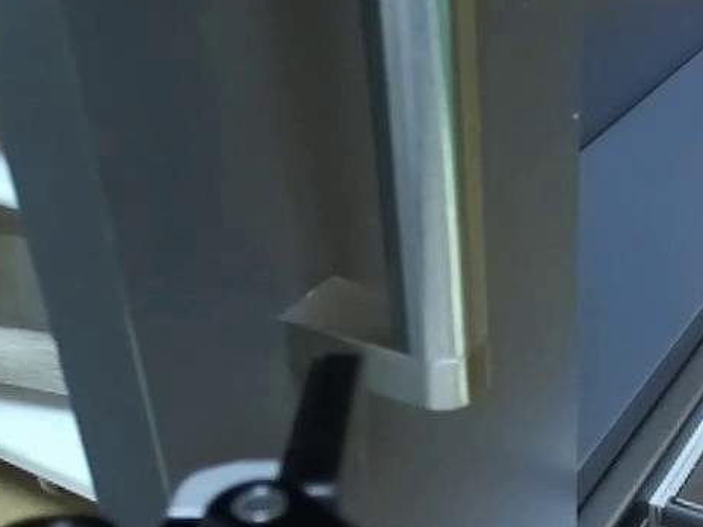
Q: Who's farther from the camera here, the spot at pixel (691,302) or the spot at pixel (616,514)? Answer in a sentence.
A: I'd go with the spot at pixel (691,302).
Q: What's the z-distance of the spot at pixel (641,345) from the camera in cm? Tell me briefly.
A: About 50.3 centimetres.
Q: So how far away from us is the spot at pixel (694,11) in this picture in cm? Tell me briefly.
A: Roughly 82.1 centimetres.
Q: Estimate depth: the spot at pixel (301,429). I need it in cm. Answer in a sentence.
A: The spot at pixel (301,429) sits about 13.4 centimetres away.
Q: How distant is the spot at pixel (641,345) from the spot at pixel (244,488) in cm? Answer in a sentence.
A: It comes to 41.2 centimetres.
